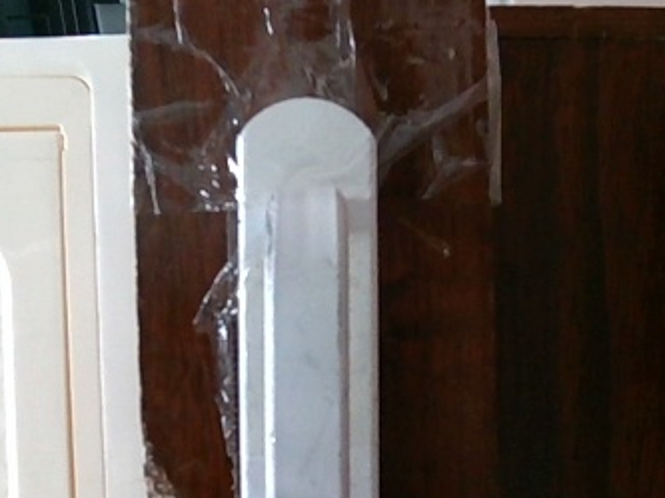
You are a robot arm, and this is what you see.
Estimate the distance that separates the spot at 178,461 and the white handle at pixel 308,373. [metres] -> Looks like 0.053 m.
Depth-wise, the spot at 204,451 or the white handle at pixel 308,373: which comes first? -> the white handle at pixel 308,373
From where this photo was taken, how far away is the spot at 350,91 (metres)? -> 0.169 m or so.
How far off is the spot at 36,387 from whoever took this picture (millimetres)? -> I'd estimate 293 mm.
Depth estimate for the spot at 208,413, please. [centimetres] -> Its depth is about 16.8 cm.
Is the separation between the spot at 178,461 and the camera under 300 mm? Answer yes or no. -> yes
